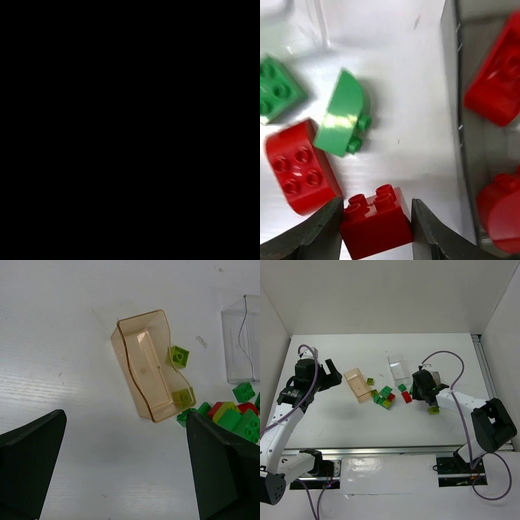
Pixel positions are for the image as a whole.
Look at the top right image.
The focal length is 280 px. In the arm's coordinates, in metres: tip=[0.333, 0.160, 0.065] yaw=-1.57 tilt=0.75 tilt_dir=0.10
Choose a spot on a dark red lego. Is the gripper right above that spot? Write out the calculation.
Dark red lego: pixel (376, 221)
Going straight down, the gripper lands at: (377, 204)
Error right in the image: about 0.003 m
Error up in the image: about -0.002 m
Image right, in the arm's axes = (cos(yaw), sin(yaw)) = (cos(-1.57), sin(-1.57)) = (0.001, -1.000)
Image up, in the arm's axes = (-sin(yaw), cos(yaw)) = (1.000, 0.001)
Move = error right * image right + error up * image up = 0.003 * (0.001, -1.000) + (-0.002) * (1.000, 0.001) = (-0.002, -0.003) m
Goal = tip + move = (0.333, 0.160) + (-0.002, -0.003) = (0.331, 0.157) m
Length of the move = sqrt((-0.002)^2 + (-0.003)^2) = 0.004 m
Lined up (within 0.02 m)? 0.004 < 0.02, so yes
